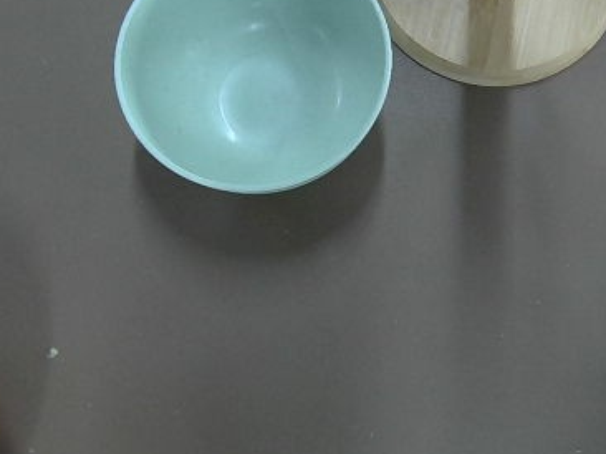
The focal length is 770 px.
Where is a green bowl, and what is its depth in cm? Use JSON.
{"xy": [252, 55], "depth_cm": 42.1}
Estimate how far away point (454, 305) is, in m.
0.41
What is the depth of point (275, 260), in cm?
40.9
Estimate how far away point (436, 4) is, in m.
0.43
